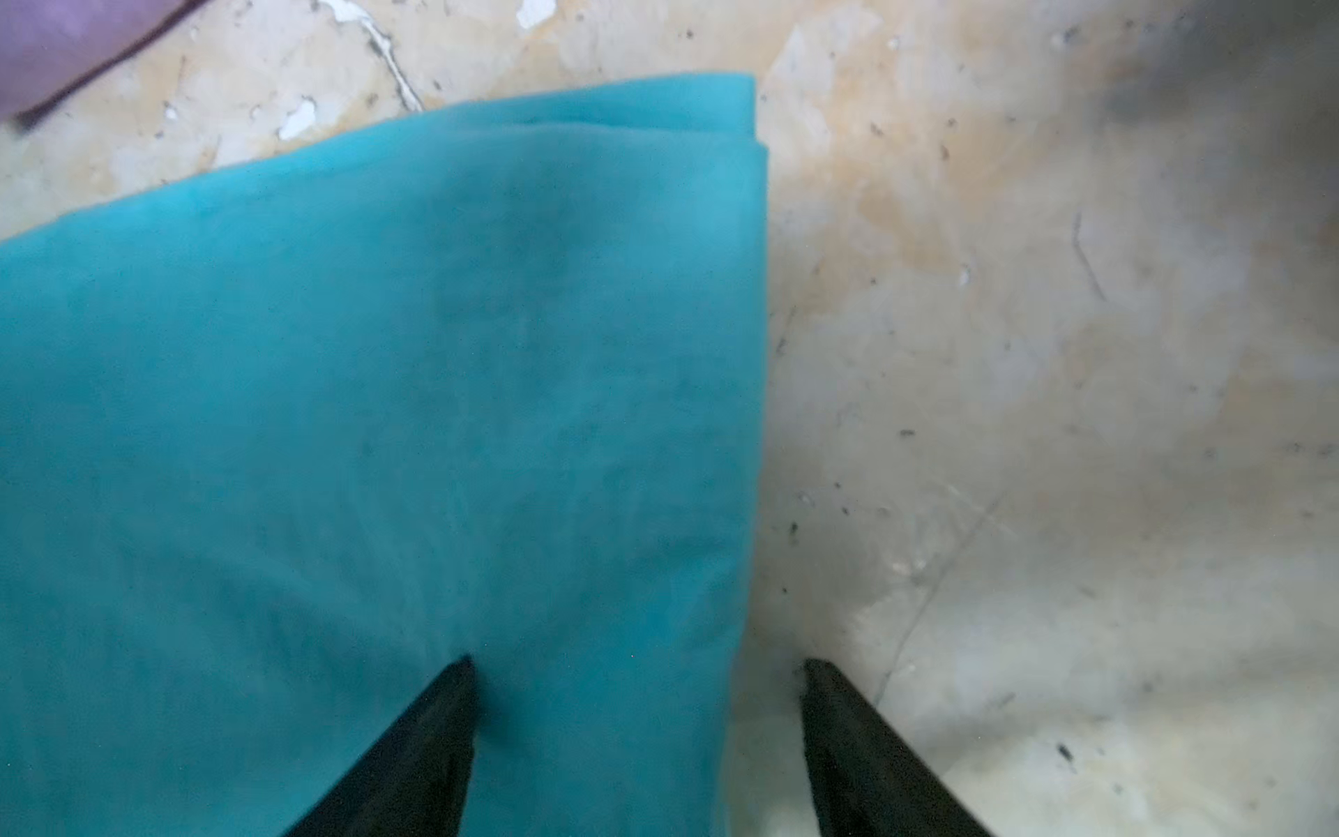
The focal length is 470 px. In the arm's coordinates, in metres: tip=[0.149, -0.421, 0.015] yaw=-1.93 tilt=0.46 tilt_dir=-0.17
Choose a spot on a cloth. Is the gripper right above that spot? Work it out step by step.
Cloth: pixel (383, 370)
Where the gripper would land: (653, 681)
Gap right in the image ~ -0.057 m
Gap up in the image ~ 0.061 m
Image right, in the arm's axes = (cos(yaw), sin(yaw)) = (cos(-1.93), sin(-1.93)) = (-0.352, -0.936)
Image up, in the arm's axes = (-sin(yaw), cos(yaw)) = (0.936, -0.352)
Move = gap right * image right + gap up * image up = -0.057 * (-0.352, -0.936) + 0.061 * (0.936, -0.352) = (0.077, 0.032) m
New position = tip + move = (0.149, -0.421) + (0.077, 0.032) = (0.226, -0.389) m
Length of the move = sqrt(0.077**2 + 0.032**2) = 0.083 m
Lined up (within 0.02 m)? 0.083 >= 0.02, so no
